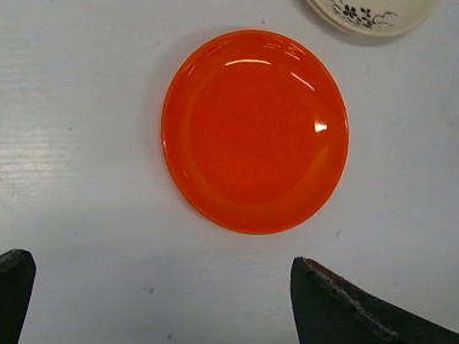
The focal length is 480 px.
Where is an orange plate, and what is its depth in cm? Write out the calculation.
Pixel: (254, 119)
Endpoints: (255, 30), (255, 233)
Apparent span = 233 - 30 = 203 px
Physical span ≈ 15.0 cm
Depth = focal length · physical span / apparent span = 480 · 15.0 / 203 = 35.5 cm
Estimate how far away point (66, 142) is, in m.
0.326
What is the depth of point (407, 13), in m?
0.401
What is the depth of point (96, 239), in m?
0.333
